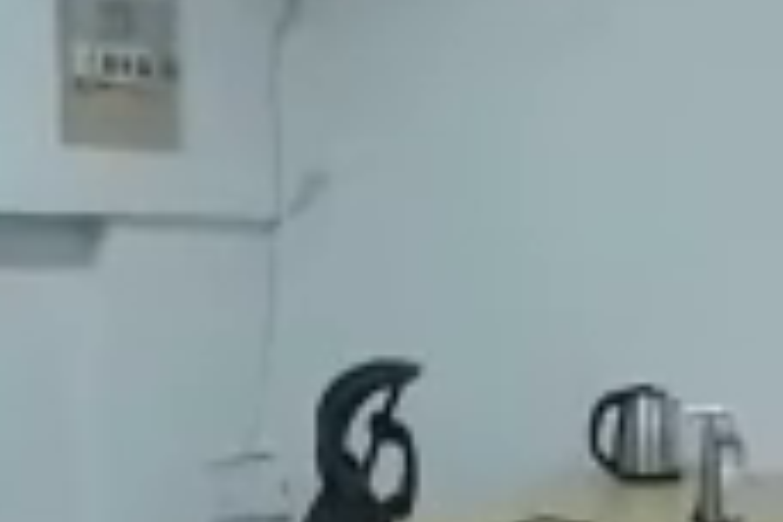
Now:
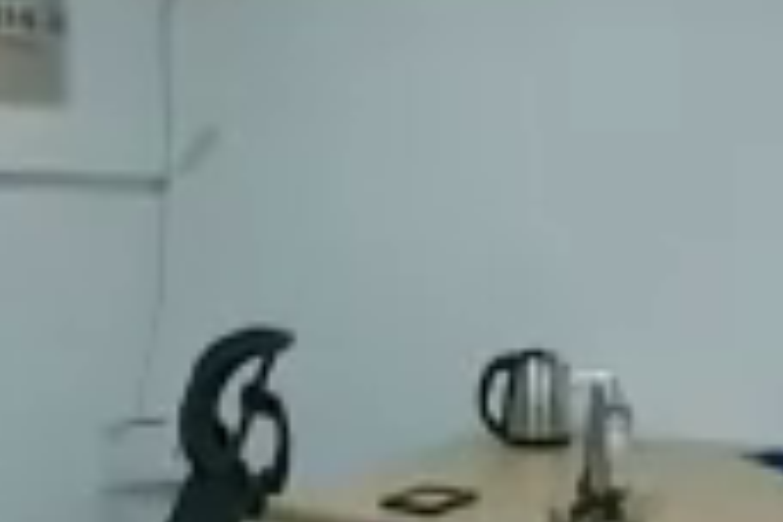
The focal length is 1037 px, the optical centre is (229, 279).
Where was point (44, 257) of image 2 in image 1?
[159, 295]
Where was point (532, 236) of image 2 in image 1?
[638, 262]
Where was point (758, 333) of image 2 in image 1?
out of view
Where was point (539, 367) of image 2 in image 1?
[649, 402]
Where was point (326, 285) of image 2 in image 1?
[436, 316]
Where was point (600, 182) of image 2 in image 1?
[706, 222]
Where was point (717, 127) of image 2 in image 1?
out of view
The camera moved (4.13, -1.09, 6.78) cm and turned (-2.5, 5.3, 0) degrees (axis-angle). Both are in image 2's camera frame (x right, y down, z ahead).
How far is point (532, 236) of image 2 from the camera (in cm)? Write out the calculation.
Match in image 1: (638, 262)
Lens distortion: too large to triangulate
Depth ≈ 259.3 cm
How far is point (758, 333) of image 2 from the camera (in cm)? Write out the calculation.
Match in image 1: out of view, so can't triangulate
Depth ≈ 221.3 cm
